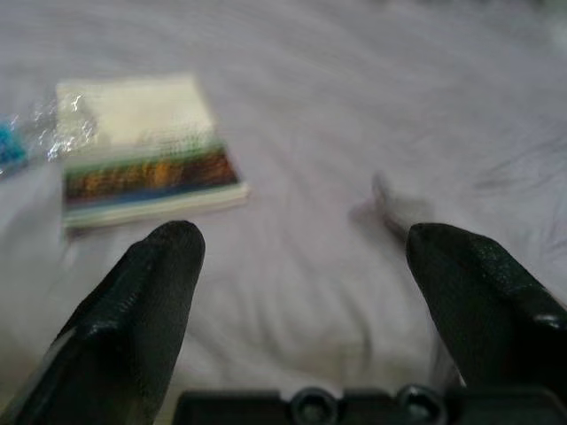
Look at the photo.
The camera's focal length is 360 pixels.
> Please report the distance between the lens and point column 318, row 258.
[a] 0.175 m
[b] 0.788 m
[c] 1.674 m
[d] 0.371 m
[d] 0.371 m
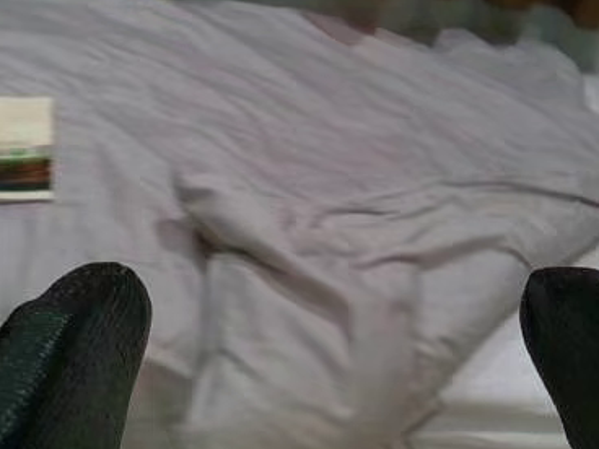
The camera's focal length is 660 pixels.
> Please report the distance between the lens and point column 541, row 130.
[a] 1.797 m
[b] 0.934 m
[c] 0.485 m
[b] 0.934 m
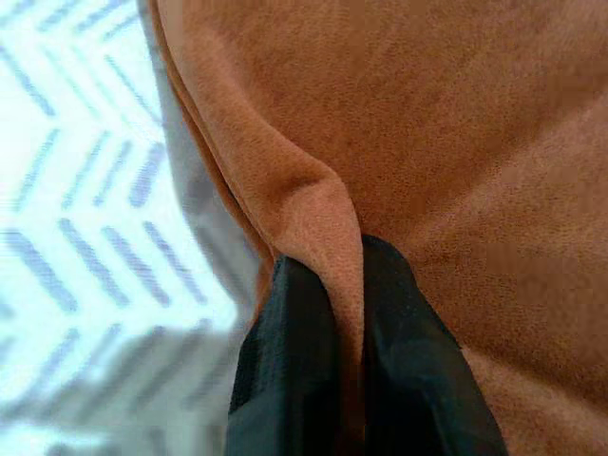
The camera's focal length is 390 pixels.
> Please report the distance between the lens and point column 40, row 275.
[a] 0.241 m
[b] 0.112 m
[b] 0.112 m
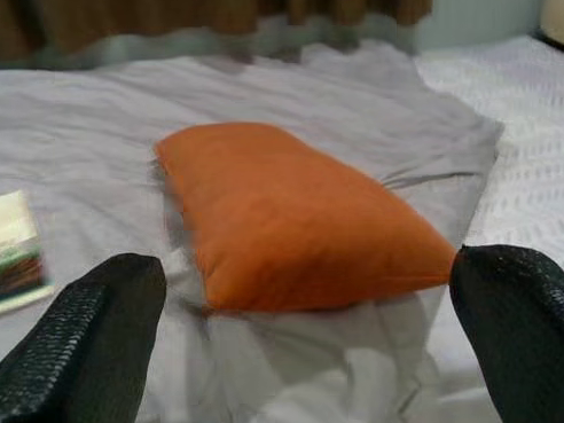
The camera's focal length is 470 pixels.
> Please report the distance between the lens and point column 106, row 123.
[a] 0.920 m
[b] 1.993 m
[a] 0.920 m
